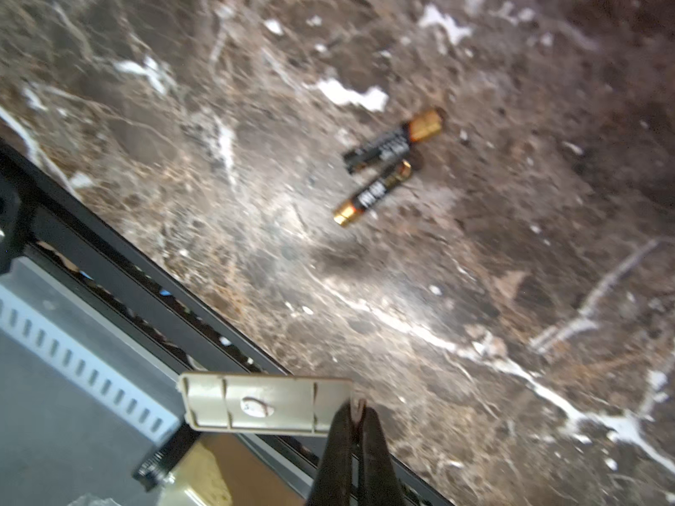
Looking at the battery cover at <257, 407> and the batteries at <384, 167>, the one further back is the batteries.
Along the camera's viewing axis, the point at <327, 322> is 0.164 m out.
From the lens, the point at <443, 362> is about 0.156 m away.
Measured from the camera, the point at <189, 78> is 0.142 m away.
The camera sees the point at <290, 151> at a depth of 0.142 m.
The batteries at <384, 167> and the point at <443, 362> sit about 0.105 m from each other.
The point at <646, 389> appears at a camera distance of 0.136 m.
